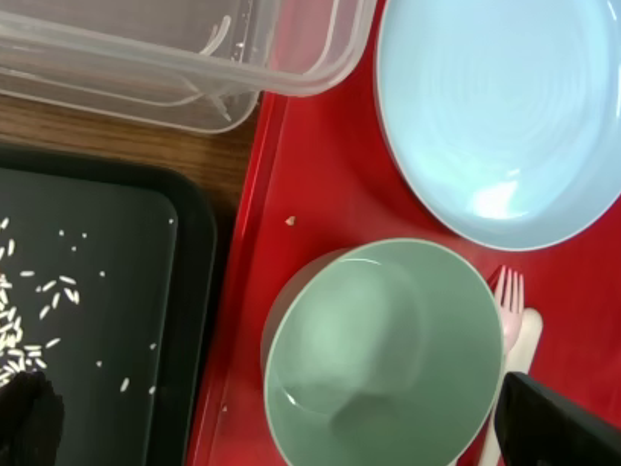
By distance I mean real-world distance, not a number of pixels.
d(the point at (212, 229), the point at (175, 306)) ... 55 millimeters
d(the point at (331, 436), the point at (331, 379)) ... 28 millimeters
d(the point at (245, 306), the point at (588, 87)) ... 236 millimeters
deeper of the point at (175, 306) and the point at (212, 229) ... the point at (175, 306)
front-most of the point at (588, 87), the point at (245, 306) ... the point at (245, 306)
